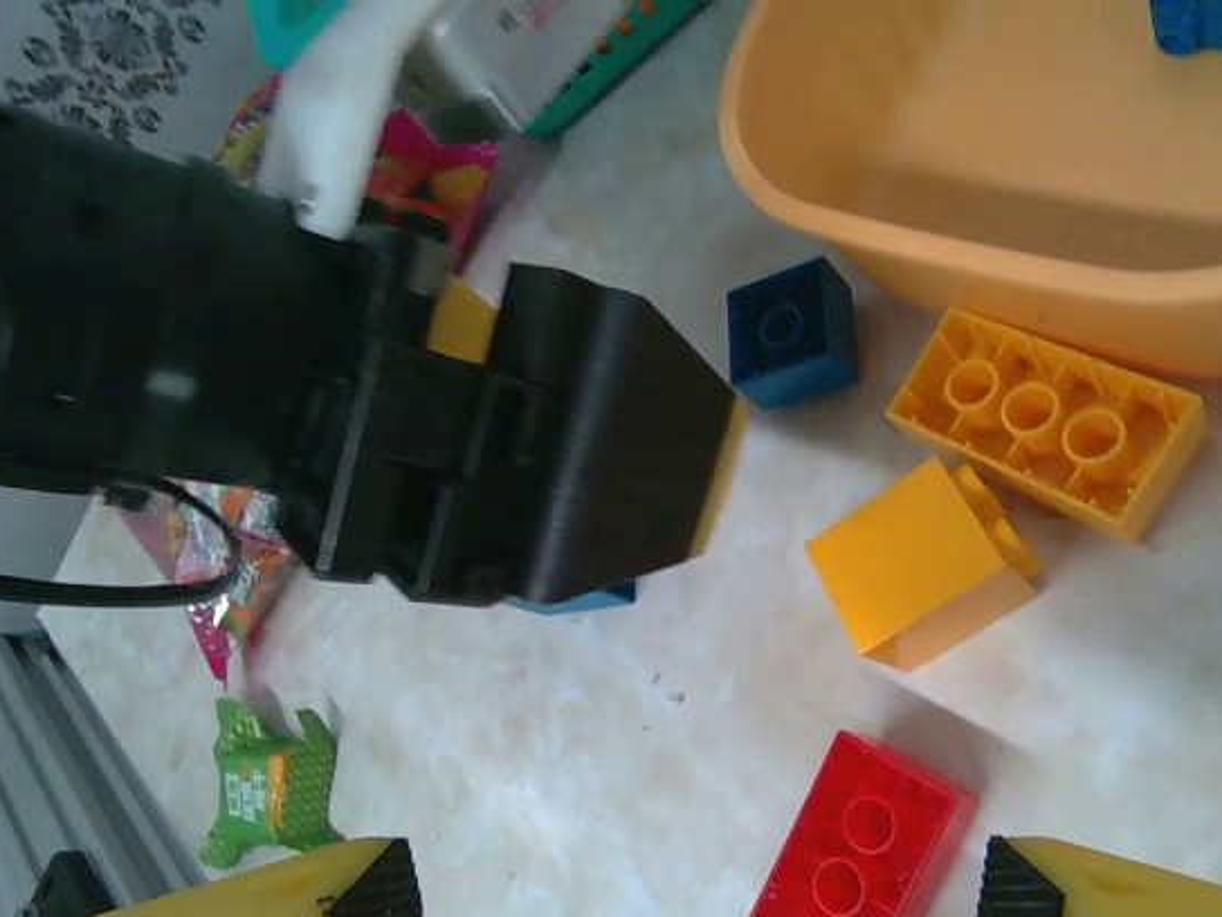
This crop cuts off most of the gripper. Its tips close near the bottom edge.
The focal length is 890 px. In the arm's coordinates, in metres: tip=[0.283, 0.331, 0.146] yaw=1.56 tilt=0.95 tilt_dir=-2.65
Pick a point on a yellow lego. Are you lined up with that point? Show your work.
Yellow lego: pixel (1088, 437)
Where the gripper would land if lowered straight down: (1029, 868)
Error right in the image ≈ 0.029 m
Error up in the image ≈ 0.092 m
Image right, in the arm's axes = (cos(yaw), sin(yaw)) = (cos(1.56), sin(1.56)) = (0.011, 1.000)
Image up, in the arm's axes = (-sin(yaw), cos(yaw)) = (-1.000, 0.011)
Move = error right * image right + error up * image up = 0.029 * (0.011, 1.000) + 0.092 * (-1.000, 0.011) = (-0.092, 0.030) m
Target = tip + move = (0.283, 0.331) + (-0.092, 0.030) = (0.191, 0.361) m
Distance to move = sqrt((-0.092)^2 + 0.030^2) = 0.097 m
Lined up (within 0.02 m)? 0.097 >= 0.02, so no
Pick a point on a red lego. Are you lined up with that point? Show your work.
Red lego: pixel (879, 830)
Where the gripper would land if lowered straight down: (1029, 868)
Error right in the image ≈ -0.026 m
Error up in the image ≈ 0.009 m
Image right, in the arm's axes = (cos(yaw), sin(yaw)) = (cos(1.56), sin(1.56)) = (0.011, 1.000)
Image up, in the arm's axes = (-sin(yaw), cos(yaw)) = (-1.000, 0.011)
Move = error right * image right + error up * image up = -0.026 * (0.011, 1.000) + 0.009 * (-1.000, 0.011) = (-0.009, -0.026) m
Target = tip + move = (0.283, 0.331) + (-0.009, -0.026) = (0.274, 0.305) m
Distance to move = sqrt((-0.009)^2 + (-0.026)^2) = 0.028 m
Lined up (within 0.02 m)? 0.028 >= 0.02, so no
